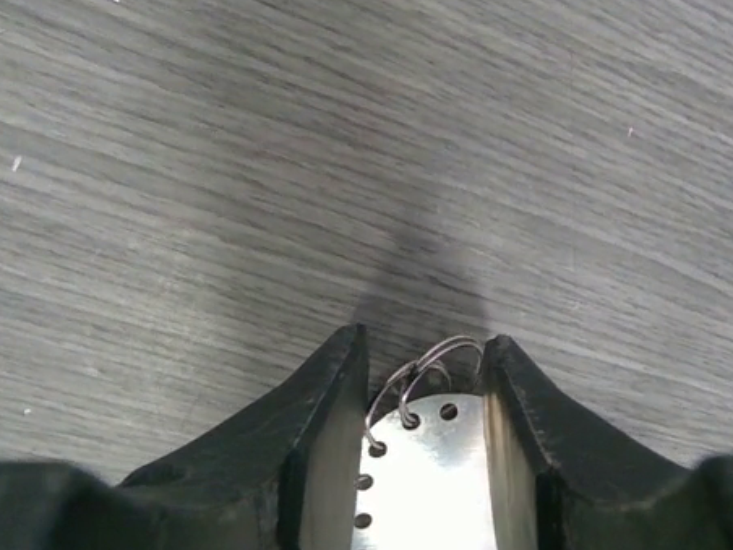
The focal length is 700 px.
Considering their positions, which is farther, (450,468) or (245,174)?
(450,468)

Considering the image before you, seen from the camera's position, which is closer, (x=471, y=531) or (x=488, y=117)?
(x=488, y=117)

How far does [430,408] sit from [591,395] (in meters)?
0.040

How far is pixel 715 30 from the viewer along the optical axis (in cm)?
14.1

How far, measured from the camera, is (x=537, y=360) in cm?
16.0

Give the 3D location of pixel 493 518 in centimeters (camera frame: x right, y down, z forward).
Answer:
(1.8, 3.3, 9.6)

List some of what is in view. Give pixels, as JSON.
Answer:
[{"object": "keyring", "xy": [430, 516]}]

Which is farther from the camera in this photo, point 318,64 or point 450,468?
point 450,468

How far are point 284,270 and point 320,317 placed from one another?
1.3 cm

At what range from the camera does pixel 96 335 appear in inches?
5.77

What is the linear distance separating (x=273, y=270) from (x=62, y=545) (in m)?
0.112

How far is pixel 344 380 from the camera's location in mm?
116

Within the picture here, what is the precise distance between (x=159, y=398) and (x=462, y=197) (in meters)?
0.076

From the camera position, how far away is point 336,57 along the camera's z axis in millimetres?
135

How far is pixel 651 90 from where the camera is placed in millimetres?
143

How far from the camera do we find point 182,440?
156mm

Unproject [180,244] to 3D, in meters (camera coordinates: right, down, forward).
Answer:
(-0.036, -0.006, 0.142)

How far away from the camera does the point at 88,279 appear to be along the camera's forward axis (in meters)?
0.143
